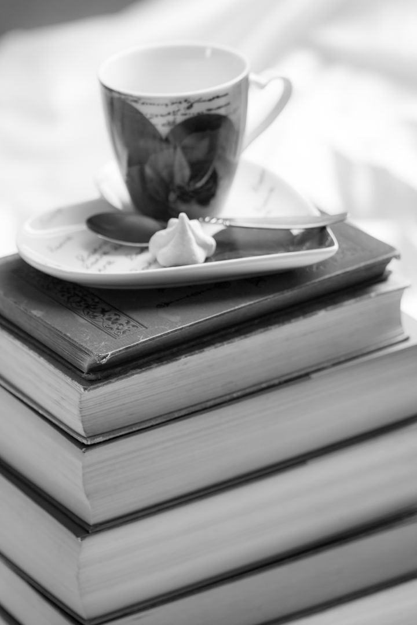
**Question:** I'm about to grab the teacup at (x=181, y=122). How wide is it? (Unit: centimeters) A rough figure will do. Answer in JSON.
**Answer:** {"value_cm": 8}

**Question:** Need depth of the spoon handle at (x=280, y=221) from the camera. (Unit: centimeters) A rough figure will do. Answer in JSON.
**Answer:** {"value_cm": 66}

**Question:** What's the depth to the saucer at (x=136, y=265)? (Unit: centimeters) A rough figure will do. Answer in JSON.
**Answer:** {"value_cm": 65}

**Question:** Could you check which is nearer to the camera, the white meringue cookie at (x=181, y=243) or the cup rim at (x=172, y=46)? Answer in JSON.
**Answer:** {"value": "white meringue cookie"}

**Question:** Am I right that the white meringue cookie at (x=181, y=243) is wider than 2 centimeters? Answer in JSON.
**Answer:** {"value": true}

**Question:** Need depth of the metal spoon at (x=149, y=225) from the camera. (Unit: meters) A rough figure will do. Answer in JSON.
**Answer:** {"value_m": 0.67}

